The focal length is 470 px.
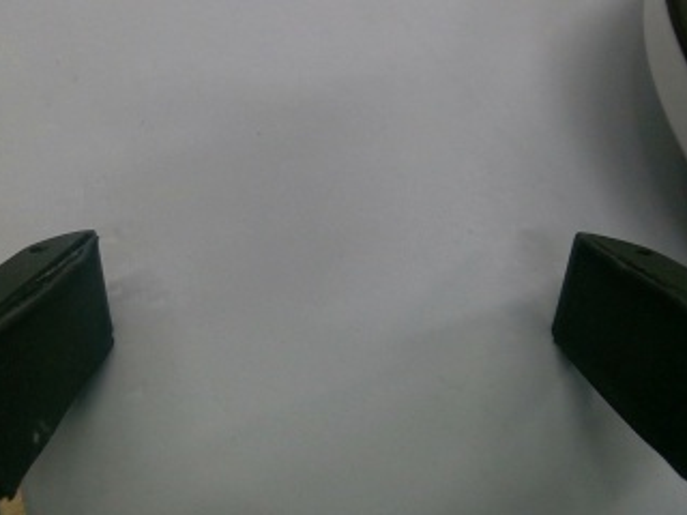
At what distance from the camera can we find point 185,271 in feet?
0.397

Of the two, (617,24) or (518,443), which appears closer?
(518,443)

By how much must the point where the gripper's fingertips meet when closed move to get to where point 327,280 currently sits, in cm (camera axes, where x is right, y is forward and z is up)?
(-0.4, 1.0, 0.2)

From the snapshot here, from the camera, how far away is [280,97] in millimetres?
144

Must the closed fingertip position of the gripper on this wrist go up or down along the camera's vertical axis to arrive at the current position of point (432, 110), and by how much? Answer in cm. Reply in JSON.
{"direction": "up", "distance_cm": 5.3}

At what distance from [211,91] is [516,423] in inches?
4.98

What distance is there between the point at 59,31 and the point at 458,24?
0.436ft

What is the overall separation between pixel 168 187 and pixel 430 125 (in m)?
0.080

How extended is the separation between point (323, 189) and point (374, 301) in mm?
35

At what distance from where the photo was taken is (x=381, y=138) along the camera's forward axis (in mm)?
142

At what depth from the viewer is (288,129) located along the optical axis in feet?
0.459

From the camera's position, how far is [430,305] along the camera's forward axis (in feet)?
0.407

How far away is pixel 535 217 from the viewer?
136 millimetres

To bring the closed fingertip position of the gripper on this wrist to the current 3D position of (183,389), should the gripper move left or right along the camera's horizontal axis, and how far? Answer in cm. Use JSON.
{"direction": "left", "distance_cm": 3.9}

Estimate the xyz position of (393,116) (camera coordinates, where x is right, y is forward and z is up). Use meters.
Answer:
(0.015, 0.145, 0.043)

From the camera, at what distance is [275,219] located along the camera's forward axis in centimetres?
12.9

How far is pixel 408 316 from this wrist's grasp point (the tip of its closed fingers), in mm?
21

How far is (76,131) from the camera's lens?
132mm

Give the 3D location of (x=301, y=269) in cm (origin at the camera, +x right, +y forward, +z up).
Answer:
(-1.1, 12.5, -0.3)

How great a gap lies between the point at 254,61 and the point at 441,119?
62 millimetres

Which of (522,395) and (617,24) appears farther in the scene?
(617,24)

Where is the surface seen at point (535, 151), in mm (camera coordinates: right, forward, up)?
(57, 144, 32)

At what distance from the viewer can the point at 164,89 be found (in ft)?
0.461

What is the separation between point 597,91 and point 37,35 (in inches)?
7.16
